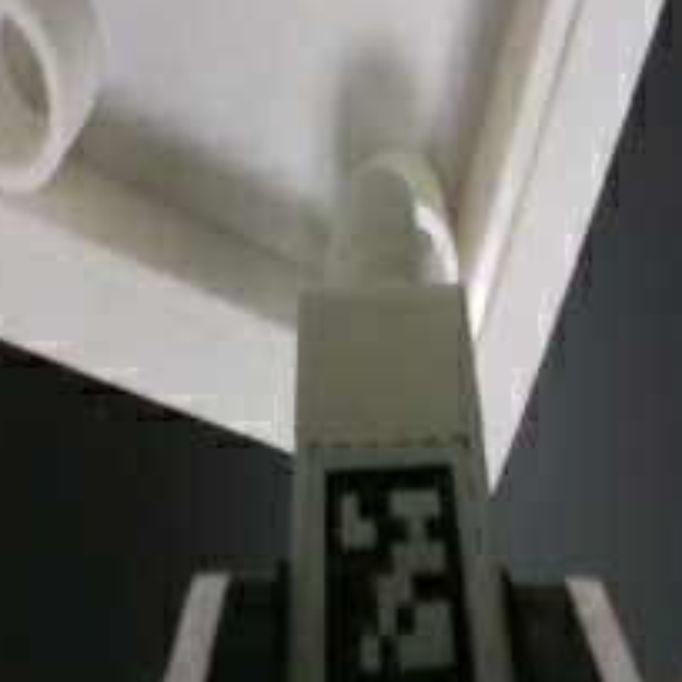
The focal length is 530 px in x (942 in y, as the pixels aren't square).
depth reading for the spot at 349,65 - 16 cm
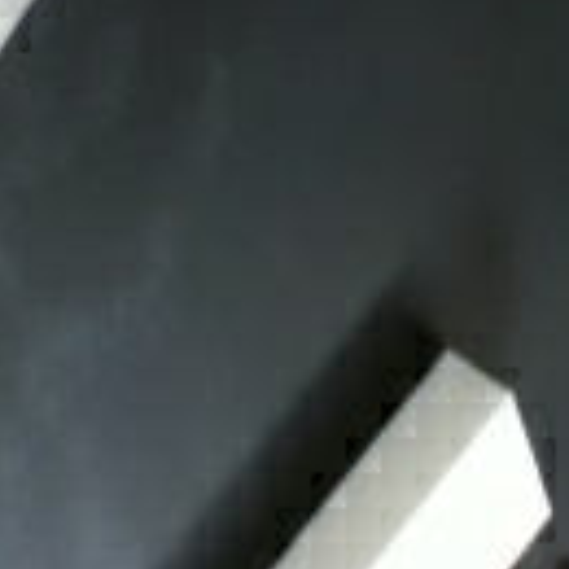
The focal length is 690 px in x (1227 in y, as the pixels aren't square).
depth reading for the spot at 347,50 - 18 cm
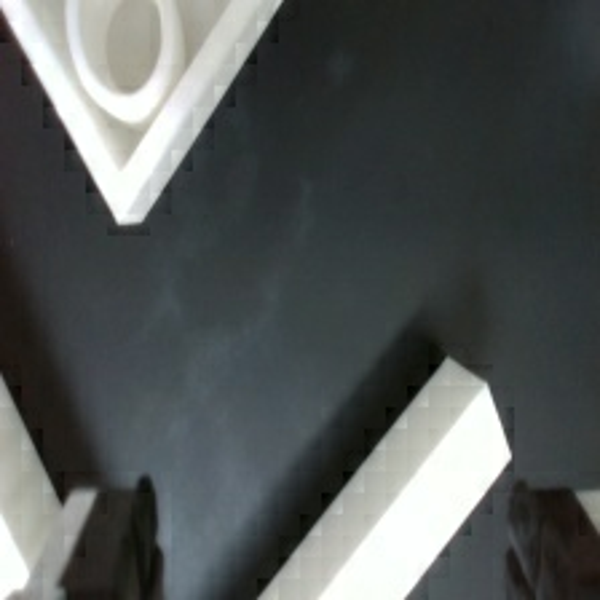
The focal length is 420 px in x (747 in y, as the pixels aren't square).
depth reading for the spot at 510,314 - 19 cm
